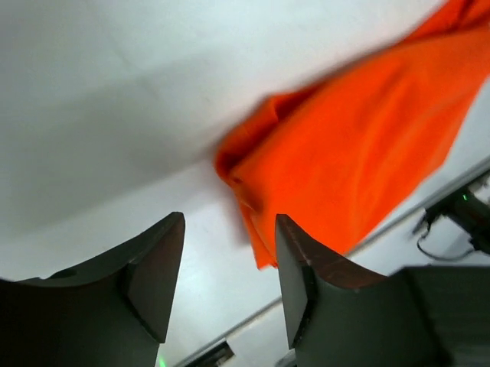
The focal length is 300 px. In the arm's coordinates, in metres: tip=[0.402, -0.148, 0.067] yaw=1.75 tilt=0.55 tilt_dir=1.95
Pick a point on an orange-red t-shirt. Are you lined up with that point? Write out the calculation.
Orange-red t-shirt: pixel (360, 153)
Where the gripper would land: (185, 161)
Offset right in the picture: about 0.122 m
Offset up in the picture: about -0.022 m (measured in the arm's xy plane; from this camera angle, the point appears above the landing spot)
Picture right, in the arm's axes = (cos(yaw), sin(yaw)) = (cos(1.75), sin(1.75)) = (-0.178, 0.984)
Picture up, in the arm's axes = (-sin(yaw), cos(yaw)) = (-0.984, -0.178)
Move = offset right * picture right + offset up * picture up = 0.122 * (-0.178, 0.984) + (-0.022) * (-0.984, -0.178) = (0.000, 0.124) m
Goal = tip + move = (0.402, -0.148) + (0.000, 0.124) = (0.402, -0.024) m
Distance to move = sqrt(0.000^2 + 0.124^2) = 0.124 m
Lined up (within 0.02 m)? 0.124 >= 0.02, so no
